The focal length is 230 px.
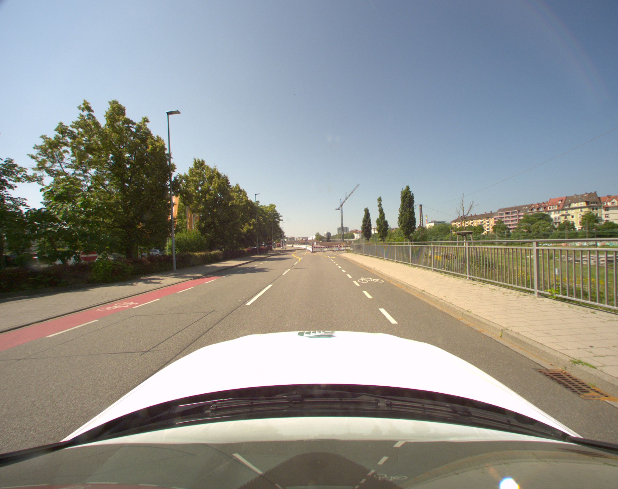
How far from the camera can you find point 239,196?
38.5m

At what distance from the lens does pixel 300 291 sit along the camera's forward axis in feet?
24.9

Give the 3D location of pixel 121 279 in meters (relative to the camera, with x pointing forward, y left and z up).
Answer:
(11.16, 9.28, -1.71)

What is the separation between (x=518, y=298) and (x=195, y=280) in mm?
12453

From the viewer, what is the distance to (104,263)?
34.7ft

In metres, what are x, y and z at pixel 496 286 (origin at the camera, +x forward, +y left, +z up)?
(6.50, -5.16, -1.22)

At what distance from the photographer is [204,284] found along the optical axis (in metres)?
9.96

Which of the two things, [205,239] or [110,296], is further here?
[205,239]

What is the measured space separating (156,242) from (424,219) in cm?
5480

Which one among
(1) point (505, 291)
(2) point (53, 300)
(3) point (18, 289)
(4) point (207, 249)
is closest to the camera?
(1) point (505, 291)

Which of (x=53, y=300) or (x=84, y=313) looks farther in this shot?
(x=53, y=300)

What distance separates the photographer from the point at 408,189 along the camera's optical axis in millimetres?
17700

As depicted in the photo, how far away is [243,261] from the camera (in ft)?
73.4

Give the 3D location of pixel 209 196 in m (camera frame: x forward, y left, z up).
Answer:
(26.57, 11.87, 5.24)

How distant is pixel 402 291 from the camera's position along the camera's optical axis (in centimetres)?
727

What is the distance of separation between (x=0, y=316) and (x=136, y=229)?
10.3 m

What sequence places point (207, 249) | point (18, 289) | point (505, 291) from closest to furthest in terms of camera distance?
point (505, 291), point (18, 289), point (207, 249)

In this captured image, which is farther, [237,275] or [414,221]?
[414,221]

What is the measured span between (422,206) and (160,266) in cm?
5558

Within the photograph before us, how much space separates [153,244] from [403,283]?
15010 millimetres

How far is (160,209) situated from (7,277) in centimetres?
764

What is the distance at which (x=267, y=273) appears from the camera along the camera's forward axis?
12612 mm

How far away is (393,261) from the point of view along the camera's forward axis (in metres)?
15.8
